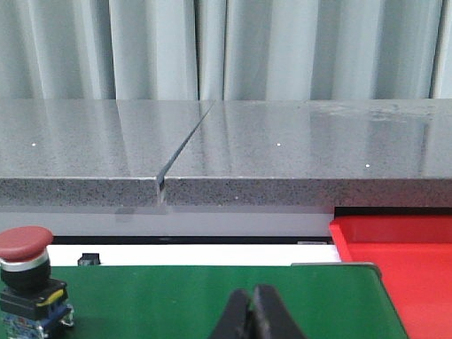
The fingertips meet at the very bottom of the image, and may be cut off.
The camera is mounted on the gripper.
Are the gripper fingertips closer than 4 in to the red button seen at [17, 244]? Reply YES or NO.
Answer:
NO
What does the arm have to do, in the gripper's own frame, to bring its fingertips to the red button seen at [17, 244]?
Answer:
left: 5.7 in, down: 1.9 in and forward: 5.7 in
